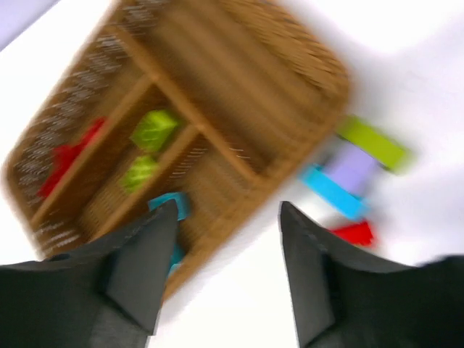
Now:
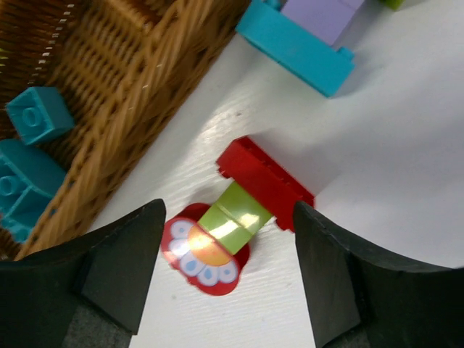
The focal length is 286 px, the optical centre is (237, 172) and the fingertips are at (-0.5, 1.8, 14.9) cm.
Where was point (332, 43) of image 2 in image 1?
[349, 191]
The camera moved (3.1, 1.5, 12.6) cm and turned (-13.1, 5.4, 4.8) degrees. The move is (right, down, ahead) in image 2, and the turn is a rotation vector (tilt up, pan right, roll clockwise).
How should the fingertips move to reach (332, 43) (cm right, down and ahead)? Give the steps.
Same point in image 1: (349, 191)
Lens distortion: small
Without the rotation = (349, 191) rotated by (13.1, -5.4, -4.8) degrees = (319, 117)
Parallax in y = 117 - 43 = 74 px
Pixels from centre = 117 - 172 = -55 px
Depth = (focal length * move down - pixels from centre * move ahead) / parallax = (286 * 1.5 - (-55) * 12.6) / 74 = (429 - (-693)) / 74 = 1122 / 74 = 15.2 cm
Right of the camera = (x - centre x) * depth / focal length = (332 - 237) * 15.2 / 286 = 5.0 cm
Down from the camera = (y - centre y) * depth / focal length = (43 - 172) * 15.2 / 286 = -6.9 cm
From the fingertips = (right, down, depth) - fingertips = (5.0, -6.9, 15.2) - (-0.5, 1.8, 14.9) = (5.5, -8.7, 0.3) cm
If I closed now, would that point be between the fingertips? no
